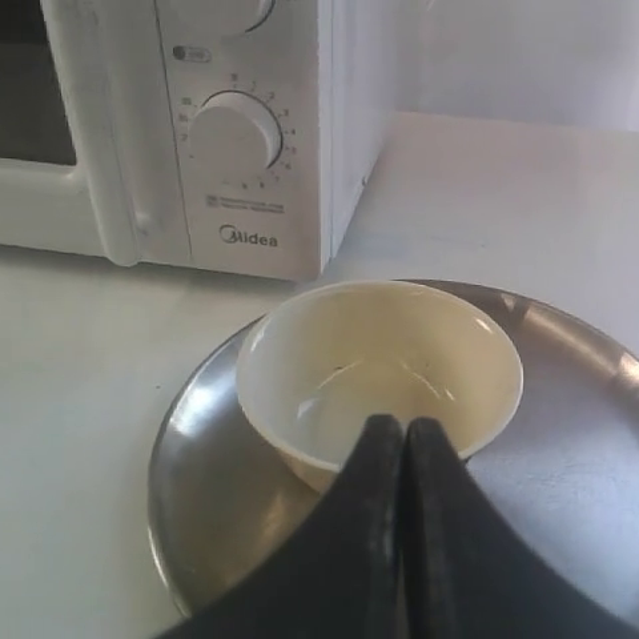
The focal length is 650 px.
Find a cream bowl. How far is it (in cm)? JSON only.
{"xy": [378, 373], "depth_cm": 34.8}
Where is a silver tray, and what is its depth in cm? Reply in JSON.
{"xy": [603, 465], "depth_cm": 32.1}
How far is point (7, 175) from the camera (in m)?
0.398
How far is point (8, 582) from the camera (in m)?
0.267
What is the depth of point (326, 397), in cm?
33.6
